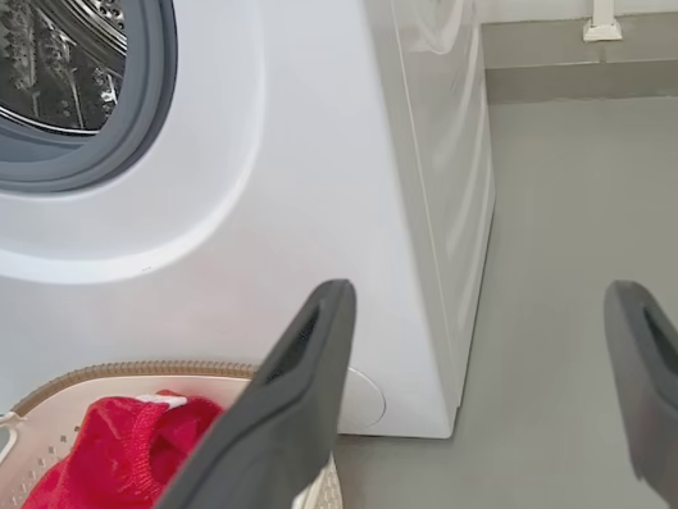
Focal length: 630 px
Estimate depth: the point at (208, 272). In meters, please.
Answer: 0.545 m
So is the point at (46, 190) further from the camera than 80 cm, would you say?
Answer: Nope
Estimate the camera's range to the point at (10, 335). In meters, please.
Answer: 0.687 m
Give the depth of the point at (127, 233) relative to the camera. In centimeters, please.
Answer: 57.2 cm
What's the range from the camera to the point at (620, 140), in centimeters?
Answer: 105.0 cm
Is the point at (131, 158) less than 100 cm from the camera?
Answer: Yep
